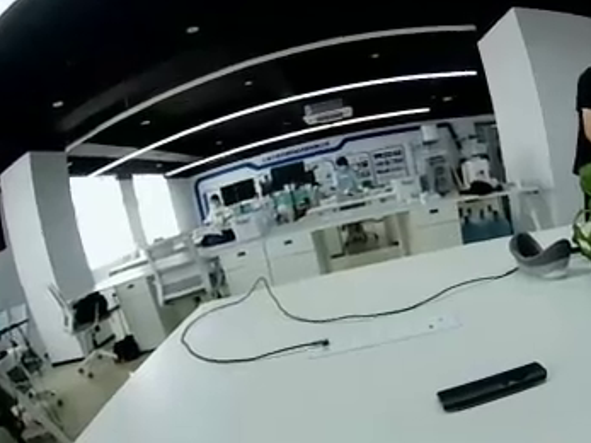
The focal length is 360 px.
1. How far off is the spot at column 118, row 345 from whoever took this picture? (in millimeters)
2883
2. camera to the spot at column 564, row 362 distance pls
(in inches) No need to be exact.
14
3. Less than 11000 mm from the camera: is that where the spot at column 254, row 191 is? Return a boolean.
True
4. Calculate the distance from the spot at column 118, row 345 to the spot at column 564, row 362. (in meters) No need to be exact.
3.35
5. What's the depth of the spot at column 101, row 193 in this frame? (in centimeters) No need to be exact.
448
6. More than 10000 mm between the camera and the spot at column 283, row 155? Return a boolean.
False
